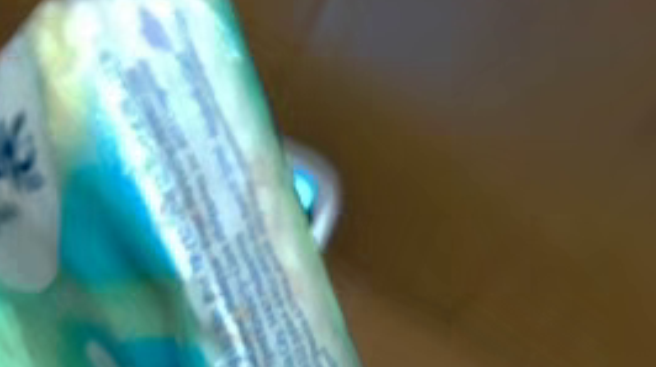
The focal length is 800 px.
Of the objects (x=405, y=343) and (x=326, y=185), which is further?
(x=405, y=343)

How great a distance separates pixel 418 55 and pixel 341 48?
0.04m

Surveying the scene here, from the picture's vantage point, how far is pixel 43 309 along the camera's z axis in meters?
0.09

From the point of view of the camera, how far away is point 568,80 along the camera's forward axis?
349 millimetres

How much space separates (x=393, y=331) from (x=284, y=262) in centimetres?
36.3

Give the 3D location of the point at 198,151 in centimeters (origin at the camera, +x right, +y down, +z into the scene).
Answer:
(-1.3, -0.3, 8.2)

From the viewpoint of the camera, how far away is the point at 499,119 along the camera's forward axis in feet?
1.24

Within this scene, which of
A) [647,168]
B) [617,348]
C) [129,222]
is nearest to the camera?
[129,222]

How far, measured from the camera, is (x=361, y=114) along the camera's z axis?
41.4 cm

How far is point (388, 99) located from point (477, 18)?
6.6cm

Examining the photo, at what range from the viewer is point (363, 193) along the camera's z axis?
0.45 metres

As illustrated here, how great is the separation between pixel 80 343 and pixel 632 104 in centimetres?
30.1

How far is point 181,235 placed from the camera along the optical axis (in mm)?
78

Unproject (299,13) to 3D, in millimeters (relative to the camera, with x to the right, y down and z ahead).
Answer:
(-14, -81, 392)

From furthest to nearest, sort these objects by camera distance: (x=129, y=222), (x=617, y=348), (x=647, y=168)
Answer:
(x=617, y=348) > (x=647, y=168) > (x=129, y=222)

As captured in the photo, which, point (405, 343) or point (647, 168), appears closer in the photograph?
point (647, 168)

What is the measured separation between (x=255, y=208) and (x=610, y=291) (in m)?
0.36

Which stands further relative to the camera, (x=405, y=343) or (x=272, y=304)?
(x=405, y=343)

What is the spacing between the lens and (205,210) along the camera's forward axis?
8.1 centimetres

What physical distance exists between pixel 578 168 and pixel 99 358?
12.54 inches

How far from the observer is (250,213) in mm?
86

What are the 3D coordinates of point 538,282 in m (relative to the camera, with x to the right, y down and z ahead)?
(0.111, 0.053, 0.427)

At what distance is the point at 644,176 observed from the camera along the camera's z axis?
0.36m
